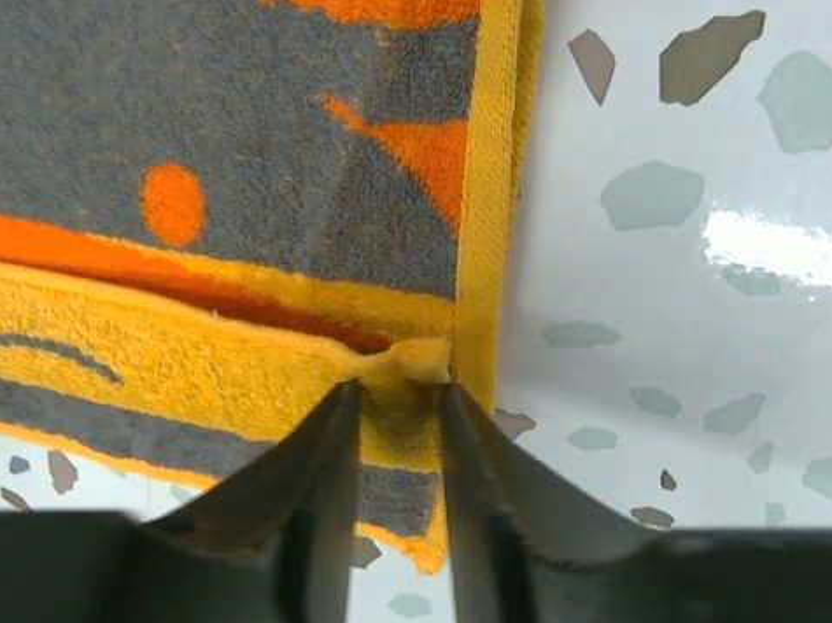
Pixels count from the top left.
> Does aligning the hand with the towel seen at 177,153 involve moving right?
No
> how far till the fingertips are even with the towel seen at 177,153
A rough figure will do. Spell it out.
Five centimetres
